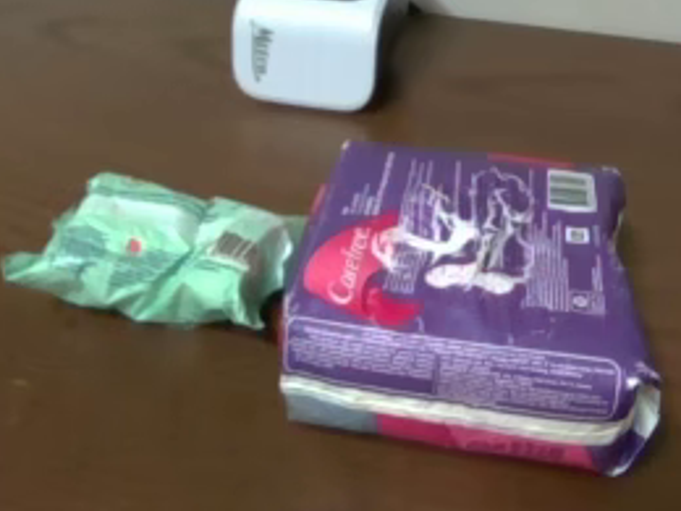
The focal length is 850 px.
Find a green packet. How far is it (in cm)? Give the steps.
Location: (158, 255)
Edges: (135, 317), (164, 190)
Span in the image = √((164 − 135)² + (317 − 190)²) = 130 px
Real span ≈ 5.5 cm
Distance = focal length × real span ÷ span in the image = 850 × 5.5 ÷ 130 = 36.0 cm
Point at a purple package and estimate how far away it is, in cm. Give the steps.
Location: (462, 321)
Edges: (295, 282), (641, 325)
Span in the image = √((641 − 295)² + (325 − 282)²) = 349 px
Real span ≈ 11.5 cm
Distance = focal length × real span ÷ span in the image = 850 × 11.5 ÷ 349 = 28.0 cm
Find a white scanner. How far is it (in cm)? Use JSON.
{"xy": [320, 6], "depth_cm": 47.7}
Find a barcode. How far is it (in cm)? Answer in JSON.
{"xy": [572, 192], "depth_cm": 33.3}
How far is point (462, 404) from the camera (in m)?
0.277
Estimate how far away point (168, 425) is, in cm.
30.4
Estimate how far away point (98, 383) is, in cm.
32.2
